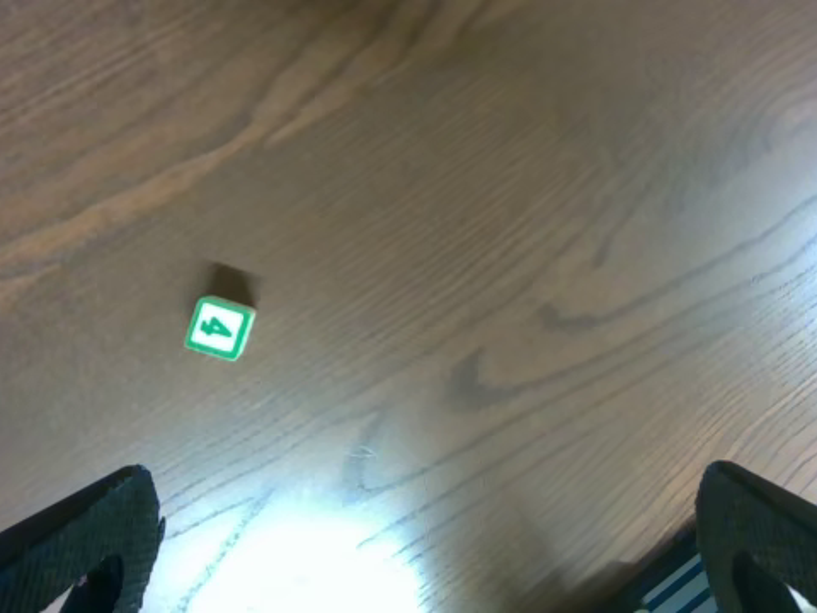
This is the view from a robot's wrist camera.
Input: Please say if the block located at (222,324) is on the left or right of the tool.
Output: Left.
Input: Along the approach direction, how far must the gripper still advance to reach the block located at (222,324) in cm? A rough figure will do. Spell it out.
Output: Twenty centimetres.
